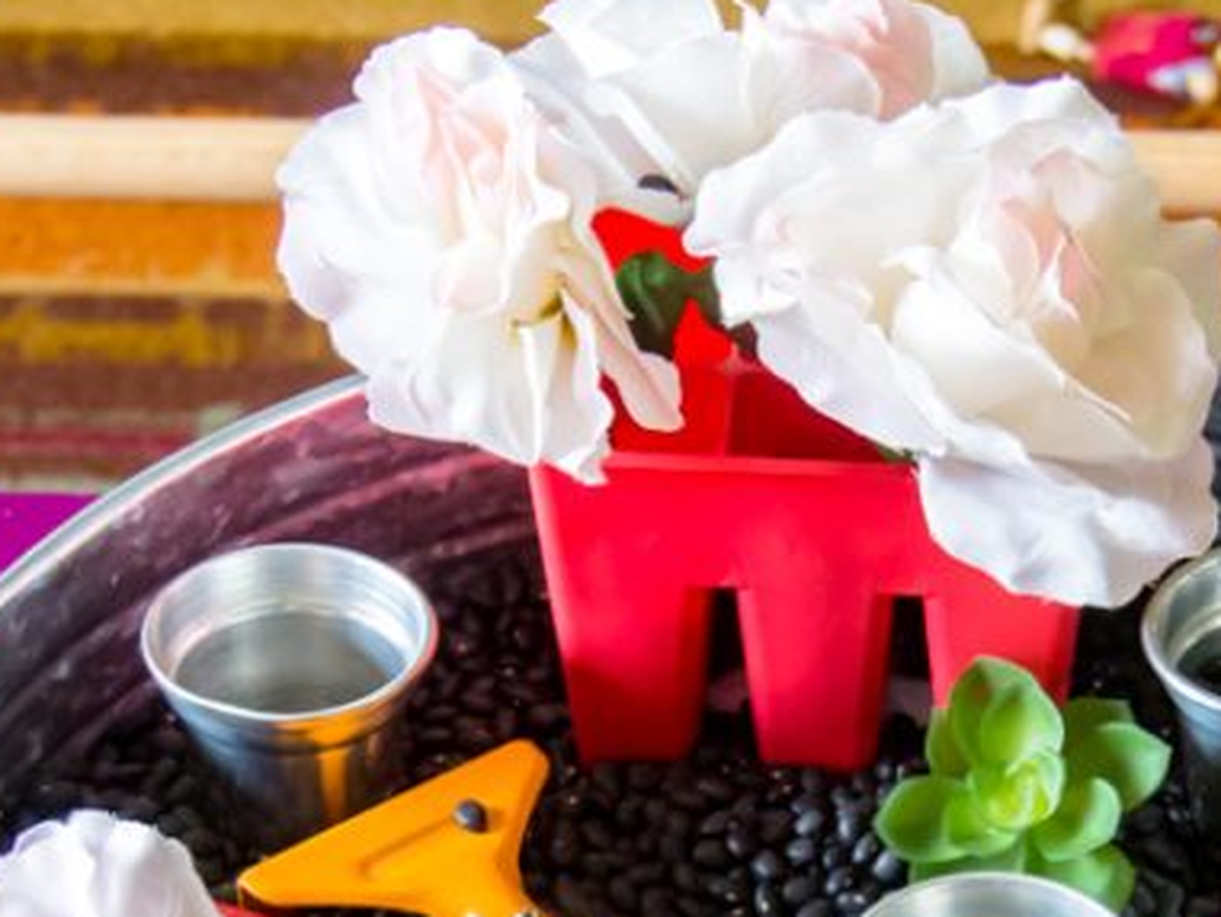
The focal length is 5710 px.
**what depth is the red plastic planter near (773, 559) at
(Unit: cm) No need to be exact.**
Around 115 cm.

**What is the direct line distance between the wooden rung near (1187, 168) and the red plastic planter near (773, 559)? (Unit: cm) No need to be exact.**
Somewhere around 34 cm.

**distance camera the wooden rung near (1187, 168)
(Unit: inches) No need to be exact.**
57 in or so.

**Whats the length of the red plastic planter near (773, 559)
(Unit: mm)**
That's around 112 mm.

